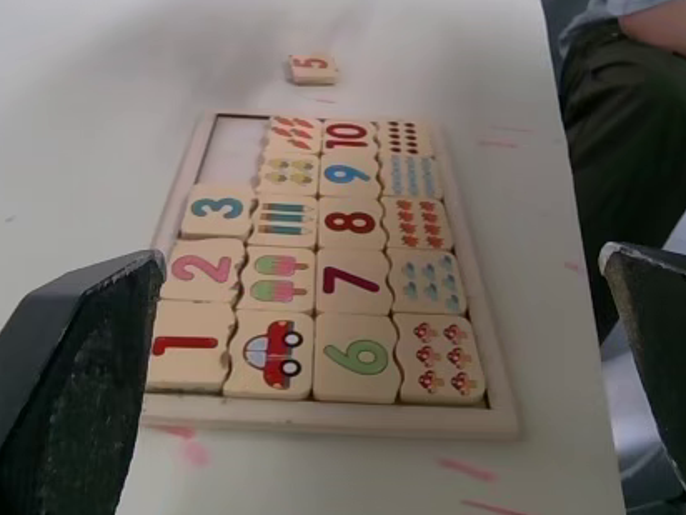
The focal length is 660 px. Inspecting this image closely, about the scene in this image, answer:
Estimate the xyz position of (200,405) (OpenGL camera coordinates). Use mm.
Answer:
(-44, -45, -205)

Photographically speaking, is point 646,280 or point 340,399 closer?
point 646,280

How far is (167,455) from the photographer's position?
0.637 ft

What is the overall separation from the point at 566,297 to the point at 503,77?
0.203 metres

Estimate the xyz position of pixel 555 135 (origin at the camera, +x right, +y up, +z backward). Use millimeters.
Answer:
(118, 68, -365)

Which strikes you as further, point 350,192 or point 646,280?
point 350,192

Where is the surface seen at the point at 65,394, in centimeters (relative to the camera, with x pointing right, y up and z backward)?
(-2.8, -1.4, -6.7)

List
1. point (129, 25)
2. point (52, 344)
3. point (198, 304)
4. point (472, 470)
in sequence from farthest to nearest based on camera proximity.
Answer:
point (129, 25), point (198, 304), point (472, 470), point (52, 344)

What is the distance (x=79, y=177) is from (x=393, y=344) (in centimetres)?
16.4

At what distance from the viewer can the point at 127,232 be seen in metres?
0.265

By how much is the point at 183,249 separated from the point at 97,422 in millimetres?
186

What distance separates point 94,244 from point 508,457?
170 mm

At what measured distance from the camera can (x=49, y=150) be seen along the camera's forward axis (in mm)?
306

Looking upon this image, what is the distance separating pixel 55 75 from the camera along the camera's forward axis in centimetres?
36.5

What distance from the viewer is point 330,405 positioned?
0.687 feet

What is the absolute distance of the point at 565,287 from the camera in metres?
0.268

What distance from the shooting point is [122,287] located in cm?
8.3

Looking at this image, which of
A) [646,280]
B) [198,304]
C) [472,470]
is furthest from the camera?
[198,304]

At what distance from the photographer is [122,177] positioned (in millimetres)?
294

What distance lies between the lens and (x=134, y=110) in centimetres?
34.3

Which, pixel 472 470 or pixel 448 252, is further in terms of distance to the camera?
pixel 448 252

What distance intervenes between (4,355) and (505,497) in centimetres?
16.4

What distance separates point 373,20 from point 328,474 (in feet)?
1.206
